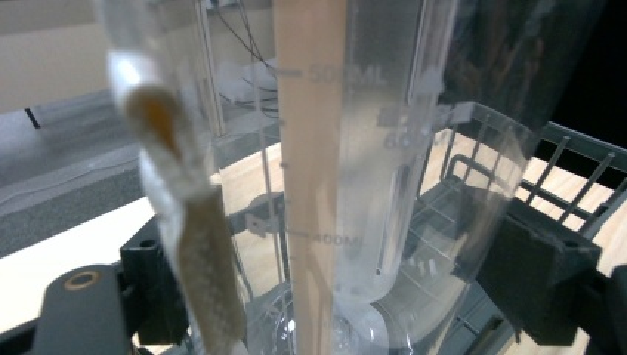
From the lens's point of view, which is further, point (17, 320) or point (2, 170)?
point (2, 170)

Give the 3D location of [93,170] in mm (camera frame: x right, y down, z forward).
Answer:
(-943, -30, 1368)

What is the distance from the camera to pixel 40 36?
106.3 centimetres

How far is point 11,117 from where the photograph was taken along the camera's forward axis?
169.5cm

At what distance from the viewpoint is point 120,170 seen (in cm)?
137.0

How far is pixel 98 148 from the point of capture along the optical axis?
58.92 inches

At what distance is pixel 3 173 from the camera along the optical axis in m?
1.341

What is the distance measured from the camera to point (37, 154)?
4.750ft

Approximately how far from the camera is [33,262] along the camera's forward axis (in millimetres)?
238

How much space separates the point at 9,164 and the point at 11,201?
283mm

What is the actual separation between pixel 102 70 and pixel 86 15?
0.634 feet

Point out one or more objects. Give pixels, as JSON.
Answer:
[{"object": "bottle", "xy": [370, 170]}, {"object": "basket", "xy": [577, 173]}]

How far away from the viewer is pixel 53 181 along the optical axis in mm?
1308

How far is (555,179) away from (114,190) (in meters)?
1.415

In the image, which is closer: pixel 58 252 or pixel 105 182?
pixel 58 252

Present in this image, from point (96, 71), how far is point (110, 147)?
0.412 m

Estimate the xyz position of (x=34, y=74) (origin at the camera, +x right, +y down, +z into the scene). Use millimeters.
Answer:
(-971, -359, 1109)
